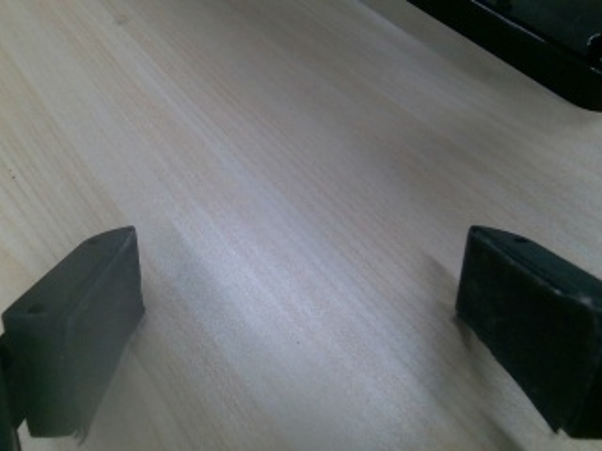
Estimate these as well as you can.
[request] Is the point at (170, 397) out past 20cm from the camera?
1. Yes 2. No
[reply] 2.
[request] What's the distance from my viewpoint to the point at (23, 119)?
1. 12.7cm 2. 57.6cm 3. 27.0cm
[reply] 1.
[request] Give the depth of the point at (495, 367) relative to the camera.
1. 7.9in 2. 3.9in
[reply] 2.
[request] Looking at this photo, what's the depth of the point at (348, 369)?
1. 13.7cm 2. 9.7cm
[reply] 2.
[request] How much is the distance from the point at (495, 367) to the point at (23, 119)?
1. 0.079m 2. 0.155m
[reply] 2.
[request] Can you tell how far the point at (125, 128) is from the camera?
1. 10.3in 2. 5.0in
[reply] 2.
